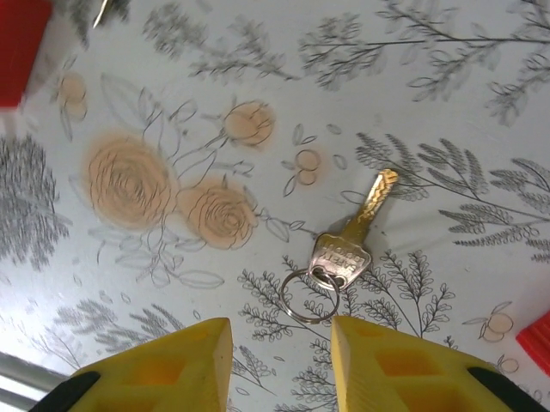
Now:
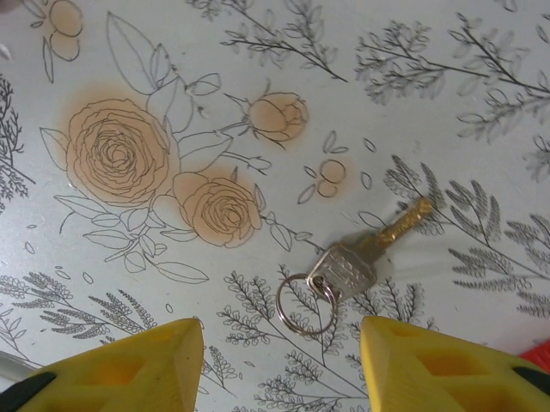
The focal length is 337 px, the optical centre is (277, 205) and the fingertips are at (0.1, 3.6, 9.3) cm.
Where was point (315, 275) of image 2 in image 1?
[313, 265]
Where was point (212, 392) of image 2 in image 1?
[252, 393]
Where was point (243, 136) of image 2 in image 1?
[224, 147]
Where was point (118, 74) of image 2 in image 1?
[117, 120]
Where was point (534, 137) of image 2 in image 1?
[489, 84]
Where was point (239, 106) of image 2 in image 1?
[215, 123]
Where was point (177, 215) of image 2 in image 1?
[185, 227]
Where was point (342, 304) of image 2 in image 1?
[350, 284]
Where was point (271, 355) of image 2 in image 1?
[296, 347]
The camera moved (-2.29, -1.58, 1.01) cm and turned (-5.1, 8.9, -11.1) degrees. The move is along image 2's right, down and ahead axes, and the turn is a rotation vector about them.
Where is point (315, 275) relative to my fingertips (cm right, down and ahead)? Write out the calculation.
Match in image 1: (313, 265)
Lens distortion: small
Without the rotation = (313, 265) rotated by (5.1, -8.9, 11.1) degrees = (252, 235)
Parallax in x = 252 - 315 = -63 px
Pixels from centre = 252 - 277 = -25 px
Depth = (focal length * move right - pixels from centre * move ahead) / parallax = (337 * (-2.29) - (-25) * 1.01) / (-63) = (-771.73 - (-25.25)) / (-63) = -746.48 / (-63) = 11.8 cm
Right of the camera = (x - centre x) * depth / focal length = (315 - 277) * 11.8 / 337 = 1.3 cm
Down from the camera = (y - centre y) * depth / focal length = (275 - 205) * 11.8 / 337 = 2.5 cm
Offset = (right, down, depth) - fingertips = (1.3, 2.5, 11.8) - (0.1, 3.6, 9.3) = (1.2, -1.1, 2.5) cm
Would the fingertips close on that exact spot? no
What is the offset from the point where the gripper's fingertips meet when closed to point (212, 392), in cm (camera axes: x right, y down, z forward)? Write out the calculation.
Match in image 1: (252, 393)
Lens distortion: small
Without the rotation = (252, 393) rotated by (5.1, -8.9, 11.1) degrees = (168, 348)
Parallax in x = 168 - 212 = -44 px
Pixels from centre = 168 - 277 = -109 px
Depth = (focal length * move right - pixels from centre * move ahead) / parallax = (337 * (-2.29) - (-109) * 1.01) / (-44) = (-771.73 - (-110.09)) / (-44) = -661.64 / (-44) = 15.0 cm
Right of the camera = (x - centre x) * depth / focal length = (212 - 277) * 15.0 / 337 = -2.9 cm
Down from the camera = (y - centre y) * depth / focal length = (392 - 205) * 15.0 / 337 = 8.3 cm
Offset = (right, down, depth) - fingertips = (-2.9, 8.3, 15.0) - (0.1, 3.6, 9.3) = (-3.0, 4.7, 5.7) cm
Would the fingertips close on that exact spot? no
